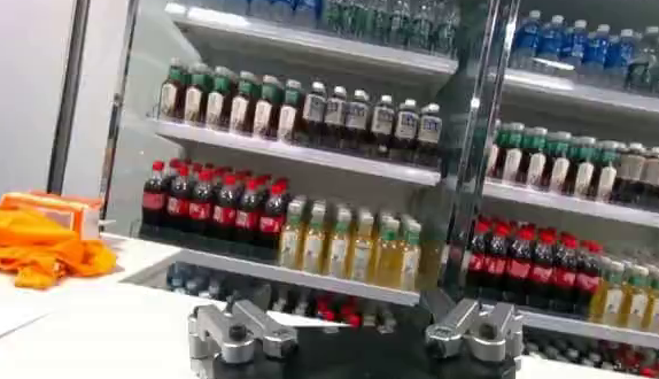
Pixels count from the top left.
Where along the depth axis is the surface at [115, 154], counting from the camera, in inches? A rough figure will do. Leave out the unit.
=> 41
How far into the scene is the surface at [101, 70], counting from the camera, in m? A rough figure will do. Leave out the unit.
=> 1.71
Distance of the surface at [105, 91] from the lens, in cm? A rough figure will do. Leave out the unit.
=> 171
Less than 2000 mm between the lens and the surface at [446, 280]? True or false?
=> true
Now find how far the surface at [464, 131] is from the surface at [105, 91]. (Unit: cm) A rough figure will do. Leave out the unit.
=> 156
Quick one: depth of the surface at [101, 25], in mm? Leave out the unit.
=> 1726
